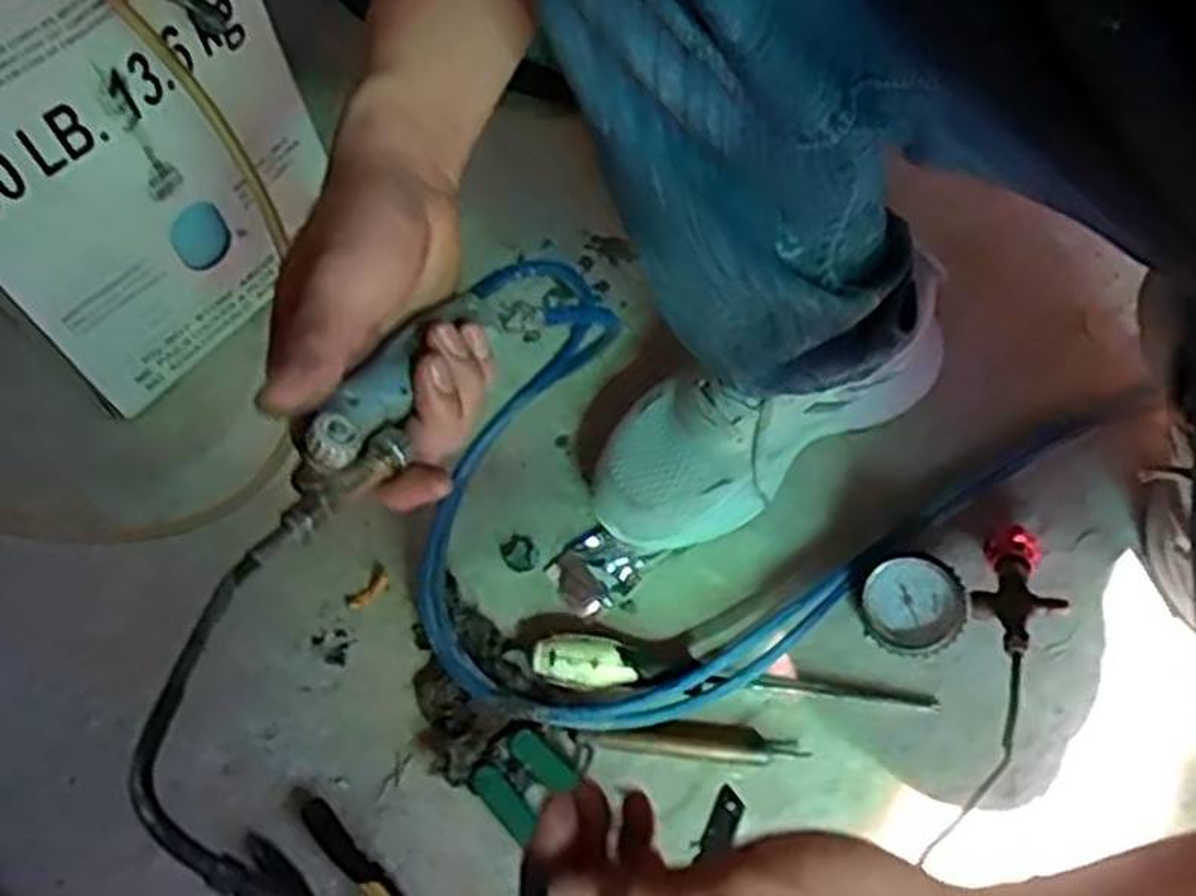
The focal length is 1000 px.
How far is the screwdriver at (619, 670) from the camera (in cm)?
63.4
